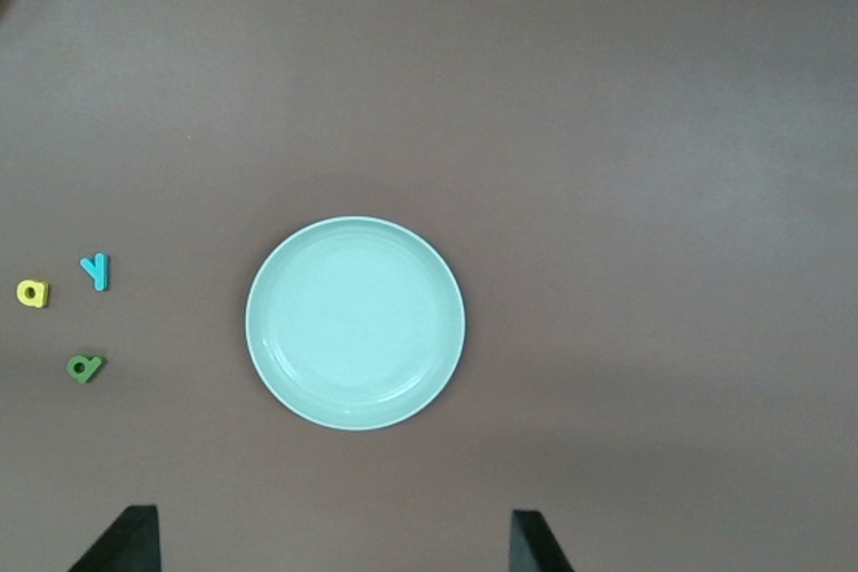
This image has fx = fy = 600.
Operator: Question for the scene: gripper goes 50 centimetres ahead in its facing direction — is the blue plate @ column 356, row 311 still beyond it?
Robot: no
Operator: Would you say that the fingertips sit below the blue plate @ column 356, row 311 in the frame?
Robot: yes
